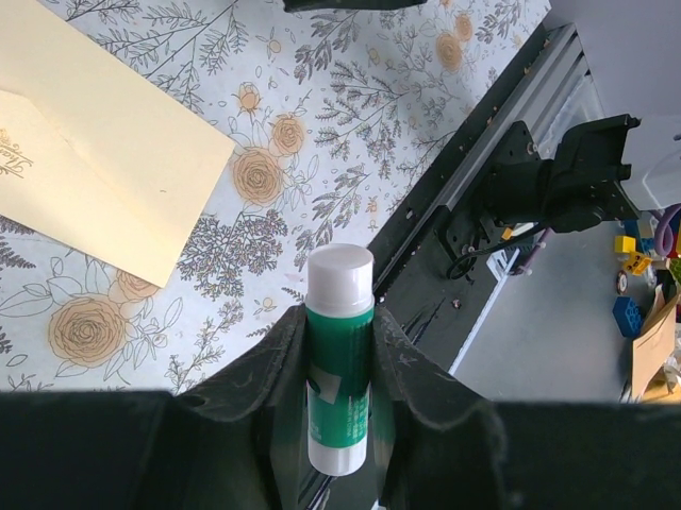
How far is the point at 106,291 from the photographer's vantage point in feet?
0.876

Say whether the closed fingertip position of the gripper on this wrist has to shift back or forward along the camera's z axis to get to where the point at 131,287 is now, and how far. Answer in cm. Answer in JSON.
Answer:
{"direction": "forward", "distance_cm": 12.6}

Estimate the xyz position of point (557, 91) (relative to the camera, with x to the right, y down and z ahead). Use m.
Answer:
(0.284, -0.214, 0.596)

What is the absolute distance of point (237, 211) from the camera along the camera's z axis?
0.319 metres

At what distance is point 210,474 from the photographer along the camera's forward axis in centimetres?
5.1

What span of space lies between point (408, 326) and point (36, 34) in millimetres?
340

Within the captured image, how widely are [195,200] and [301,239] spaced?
87 mm

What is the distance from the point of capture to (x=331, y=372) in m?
0.129

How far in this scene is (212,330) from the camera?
307mm

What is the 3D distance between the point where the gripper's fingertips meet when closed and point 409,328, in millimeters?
285

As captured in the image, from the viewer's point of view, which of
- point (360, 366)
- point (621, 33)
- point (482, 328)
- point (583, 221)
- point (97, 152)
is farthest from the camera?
point (621, 33)

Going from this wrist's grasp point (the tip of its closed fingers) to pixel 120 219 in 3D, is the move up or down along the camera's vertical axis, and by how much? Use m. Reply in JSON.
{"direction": "up", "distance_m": 0.041}

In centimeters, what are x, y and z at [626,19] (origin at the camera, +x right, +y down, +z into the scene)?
(37.1, -30.6, 58.8)

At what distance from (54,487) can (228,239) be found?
0.292m

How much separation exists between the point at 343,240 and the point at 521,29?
378 millimetres

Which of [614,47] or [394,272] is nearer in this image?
[394,272]

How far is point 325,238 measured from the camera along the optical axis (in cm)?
36.5

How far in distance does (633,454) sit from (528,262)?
552 mm

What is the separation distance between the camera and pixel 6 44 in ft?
0.776

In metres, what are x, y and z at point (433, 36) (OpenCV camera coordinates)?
(0.091, -0.214, 0.446)

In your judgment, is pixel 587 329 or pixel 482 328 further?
pixel 587 329

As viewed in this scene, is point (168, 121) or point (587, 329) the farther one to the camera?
point (587, 329)

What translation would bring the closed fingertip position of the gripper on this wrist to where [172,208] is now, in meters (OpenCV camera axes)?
(-0.105, -0.049, 0.140)

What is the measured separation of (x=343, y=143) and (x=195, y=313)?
0.179m

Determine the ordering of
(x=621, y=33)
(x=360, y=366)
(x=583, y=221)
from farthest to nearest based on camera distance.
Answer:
(x=621, y=33), (x=583, y=221), (x=360, y=366)

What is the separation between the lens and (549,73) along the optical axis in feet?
1.924

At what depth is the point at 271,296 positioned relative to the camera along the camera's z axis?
0.335 meters
